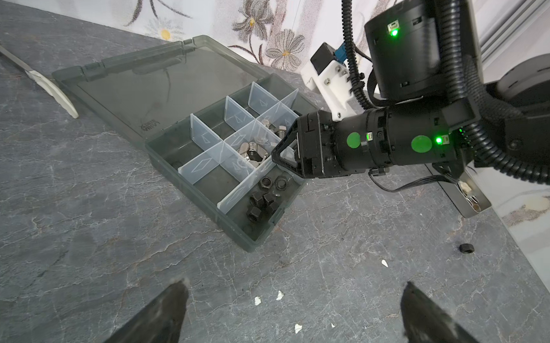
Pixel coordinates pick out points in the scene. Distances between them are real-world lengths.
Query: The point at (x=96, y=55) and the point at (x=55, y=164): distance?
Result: around 9 in
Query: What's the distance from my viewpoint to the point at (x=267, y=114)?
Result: around 15 in
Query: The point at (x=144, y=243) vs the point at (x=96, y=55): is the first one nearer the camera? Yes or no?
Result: yes
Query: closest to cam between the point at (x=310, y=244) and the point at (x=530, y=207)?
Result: the point at (x=310, y=244)
